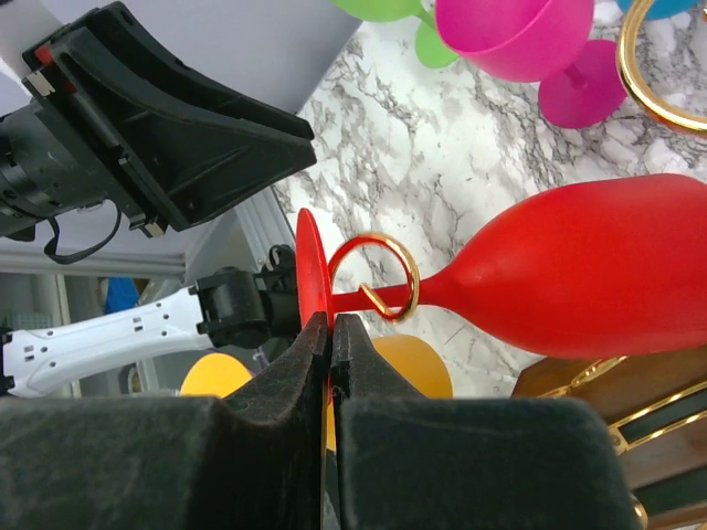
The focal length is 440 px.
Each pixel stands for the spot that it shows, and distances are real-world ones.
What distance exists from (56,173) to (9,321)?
236.7cm

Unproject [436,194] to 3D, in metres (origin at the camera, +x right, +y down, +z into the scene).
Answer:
(0.086, -0.076, 0.461)

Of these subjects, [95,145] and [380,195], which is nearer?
[95,145]

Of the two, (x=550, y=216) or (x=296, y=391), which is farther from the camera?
(x=550, y=216)

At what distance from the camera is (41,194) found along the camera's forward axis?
0.229 m

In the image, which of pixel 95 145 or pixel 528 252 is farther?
pixel 95 145

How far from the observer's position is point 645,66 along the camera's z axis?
33.7 cm

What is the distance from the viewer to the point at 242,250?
28.08 inches

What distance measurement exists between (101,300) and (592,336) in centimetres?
297.4

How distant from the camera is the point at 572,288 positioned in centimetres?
15.9

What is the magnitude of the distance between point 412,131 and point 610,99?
20.0 cm

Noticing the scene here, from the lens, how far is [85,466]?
0.102 ft

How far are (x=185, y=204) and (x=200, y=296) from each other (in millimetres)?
273

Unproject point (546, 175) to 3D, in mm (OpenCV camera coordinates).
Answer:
(169, -82, 384)

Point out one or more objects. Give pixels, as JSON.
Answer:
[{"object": "red wine glass", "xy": [597, 282]}]

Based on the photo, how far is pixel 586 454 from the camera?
0.032 meters

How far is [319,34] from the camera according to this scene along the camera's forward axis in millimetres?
587

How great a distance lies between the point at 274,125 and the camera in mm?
251
